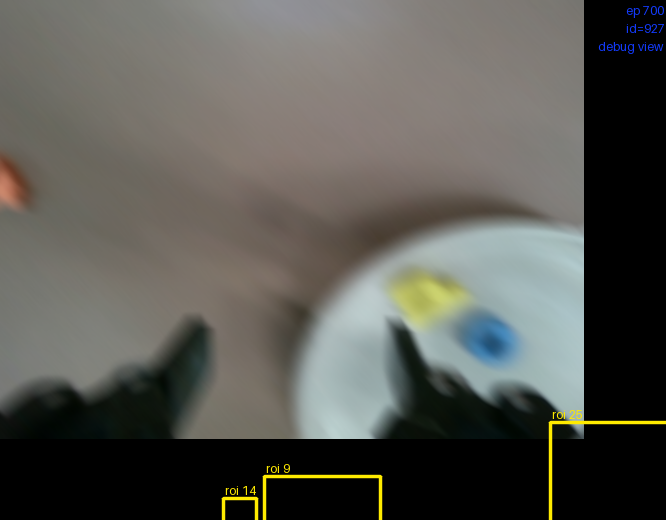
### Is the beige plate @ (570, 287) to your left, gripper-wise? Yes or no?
No

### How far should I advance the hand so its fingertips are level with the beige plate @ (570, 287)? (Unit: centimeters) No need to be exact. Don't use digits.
Three centimetres

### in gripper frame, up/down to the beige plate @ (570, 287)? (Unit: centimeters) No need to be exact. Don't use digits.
Up one centimetre

